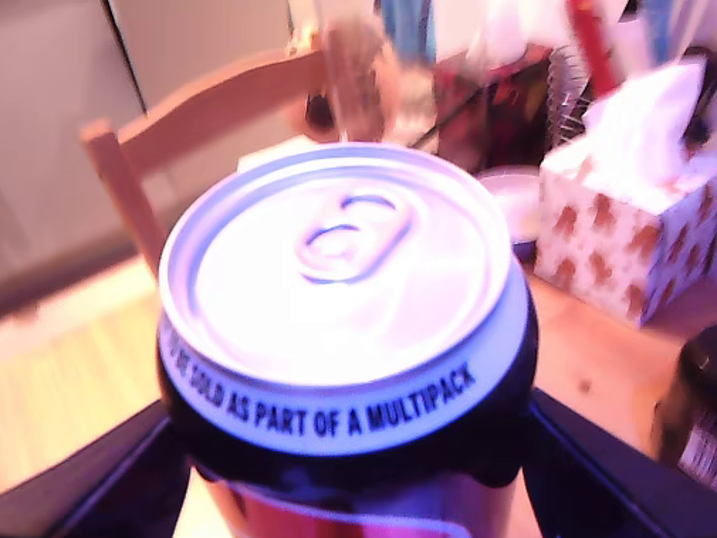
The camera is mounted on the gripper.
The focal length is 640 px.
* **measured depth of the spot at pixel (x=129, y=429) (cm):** 10.5
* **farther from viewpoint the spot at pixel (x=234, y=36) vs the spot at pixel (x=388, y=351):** spot at pixel (x=234, y=36)
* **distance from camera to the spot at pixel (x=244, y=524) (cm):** 9.6
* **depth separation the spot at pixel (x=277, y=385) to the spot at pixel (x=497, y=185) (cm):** 62.1
